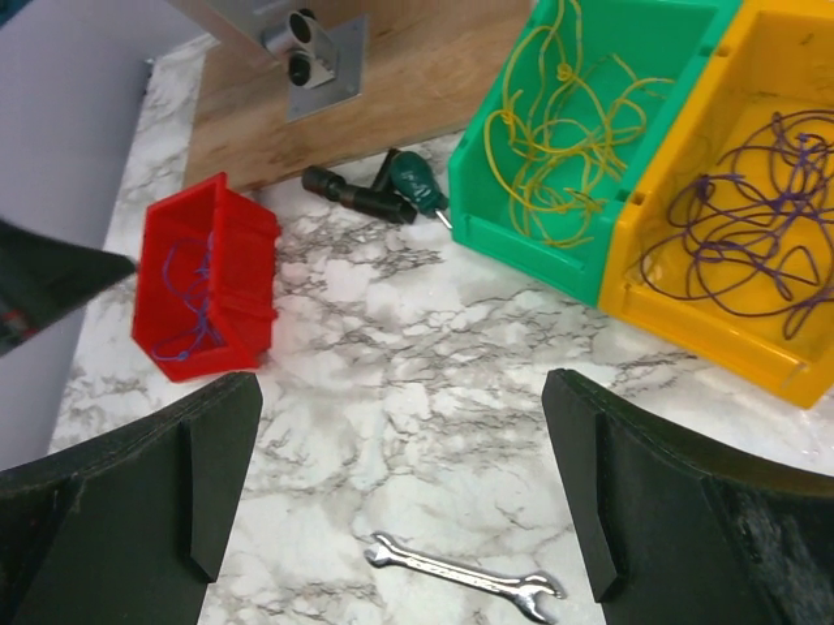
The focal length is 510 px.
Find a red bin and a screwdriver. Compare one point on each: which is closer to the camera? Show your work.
Red bin: at (184, 305), depth ≈ 53.2 cm
Screwdriver: at (412, 176), depth ≈ 41.9 cm
Comparison: 41.9 < 53.2
Answer: screwdriver
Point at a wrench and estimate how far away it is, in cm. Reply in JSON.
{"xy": [523, 591], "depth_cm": 32.9}
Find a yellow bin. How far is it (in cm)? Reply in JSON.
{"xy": [710, 296], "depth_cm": 30.0}
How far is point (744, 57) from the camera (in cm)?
27.8
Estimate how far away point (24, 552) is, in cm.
6.2
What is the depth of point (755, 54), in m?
0.29
